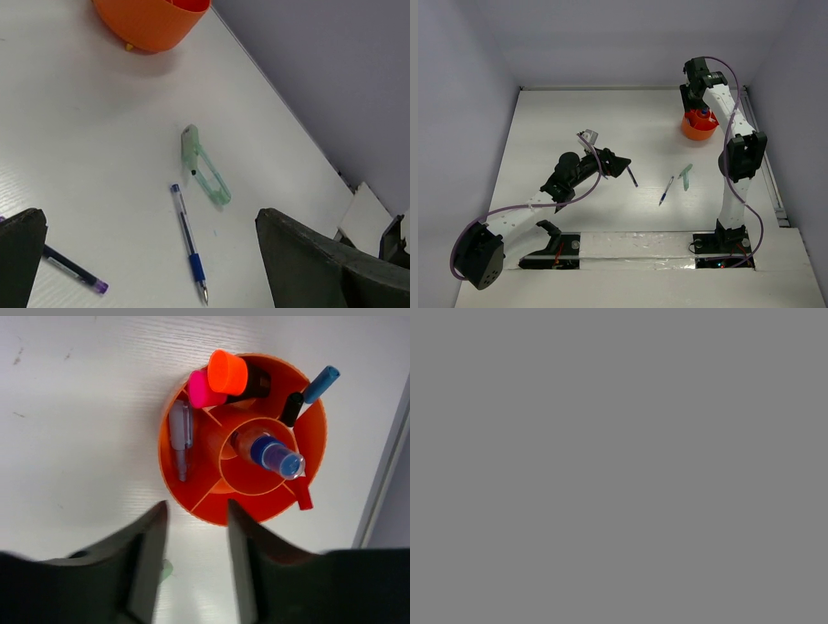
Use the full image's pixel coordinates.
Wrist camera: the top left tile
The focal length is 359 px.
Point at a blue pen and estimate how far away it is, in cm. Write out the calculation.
Location: (188, 242)
Endpoints: (175, 183), (206, 305)
Apparent size = √((206 - 175)² + (305 - 183)²) = 126 px
True size ≈ 13.7 cm
Distance = focal length × true size / apparent size = 359 × 13.7 / 126 = 39.0 cm
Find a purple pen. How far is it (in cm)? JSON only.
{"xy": [52, 259], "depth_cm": 30.1}
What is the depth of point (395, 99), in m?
0.63
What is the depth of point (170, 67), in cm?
53.1
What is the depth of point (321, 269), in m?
0.09
